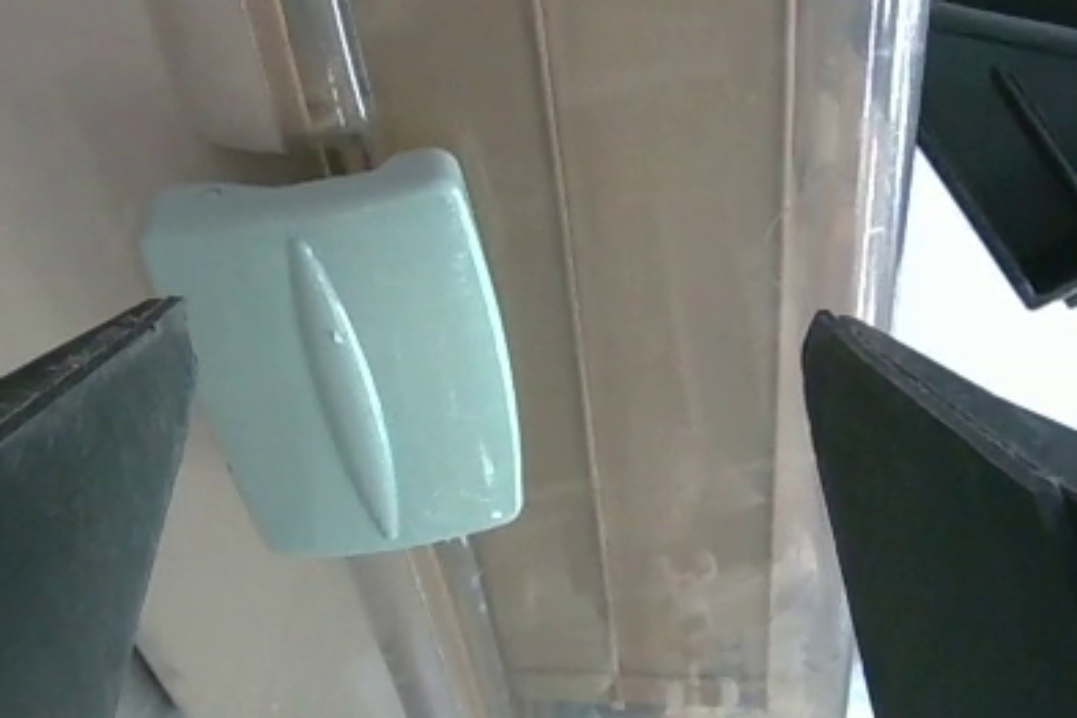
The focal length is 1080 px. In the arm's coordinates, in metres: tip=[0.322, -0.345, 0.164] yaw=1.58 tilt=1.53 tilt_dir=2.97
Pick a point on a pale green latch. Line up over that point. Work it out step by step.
Pale green latch: pixel (335, 343)
Going straight down, the gripper lands: left of the picture
Gap right in the picture ≈ 0.022 m
Gap up in the picture ≈ 0.008 m
Picture right, in the arm's axes = (cos(yaw), sin(yaw)) = (cos(1.58), sin(1.58)) = (-0.009, 1.000)
Picture up, in the arm's axes = (-sin(yaw), cos(yaw)) = (-1.000, -0.009)
Move = gap right * picture right + gap up * picture up = 0.022 * (-0.009, 1.000) + 0.008 * (-1.000, -0.009) = (-0.008, 0.022) m
Goal = tip + move = (0.322, -0.345) + (-0.008, 0.022) = (0.314, -0.323) m
Distance to move = sqrt((-0.008)^2 + 0.022^2) = 0.023 m
Lined up already (within 0.02 m)? 0.023 >= 0.02, so no
